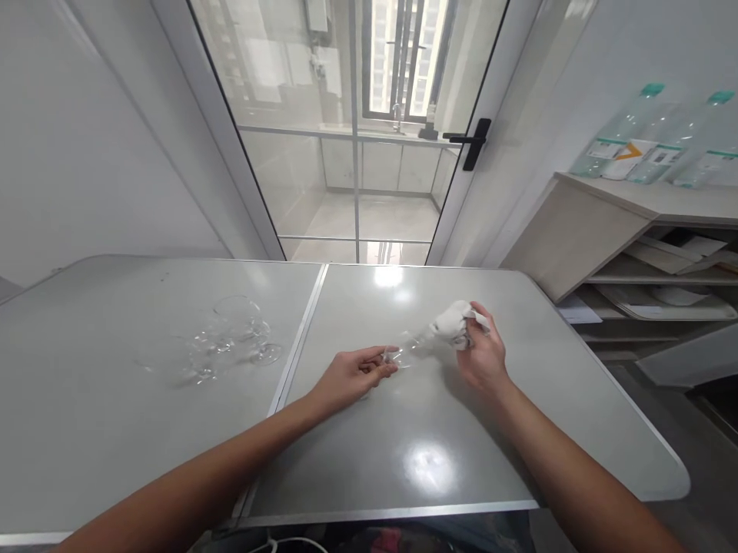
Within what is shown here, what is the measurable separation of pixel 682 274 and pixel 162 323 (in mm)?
1257

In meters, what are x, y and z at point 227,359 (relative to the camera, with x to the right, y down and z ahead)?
(-0.254, 0.201, 0.468)

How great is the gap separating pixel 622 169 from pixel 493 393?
29.17 inches

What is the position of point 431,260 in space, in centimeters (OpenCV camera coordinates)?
(30.9, -10.7, 113.9)

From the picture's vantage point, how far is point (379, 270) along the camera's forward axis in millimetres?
3029

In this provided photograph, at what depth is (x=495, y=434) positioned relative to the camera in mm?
322

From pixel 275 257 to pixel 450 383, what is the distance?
0.98m

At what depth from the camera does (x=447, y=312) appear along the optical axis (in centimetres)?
38.5

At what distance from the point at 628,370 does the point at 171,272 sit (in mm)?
2005

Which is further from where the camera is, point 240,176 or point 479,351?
point 240,176

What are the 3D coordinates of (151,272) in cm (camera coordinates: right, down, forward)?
(-52.3, -1.1, 64.6)

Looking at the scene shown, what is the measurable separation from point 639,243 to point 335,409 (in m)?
0.93

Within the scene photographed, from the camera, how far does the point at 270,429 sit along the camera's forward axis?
0.32 metres

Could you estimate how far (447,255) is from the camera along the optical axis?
107.5 cm

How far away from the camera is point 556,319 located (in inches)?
20.98

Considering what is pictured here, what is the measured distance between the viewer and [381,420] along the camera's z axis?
0.36m

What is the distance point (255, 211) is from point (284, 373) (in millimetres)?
770

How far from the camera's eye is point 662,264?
1.835ft

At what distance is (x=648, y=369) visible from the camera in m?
1.03
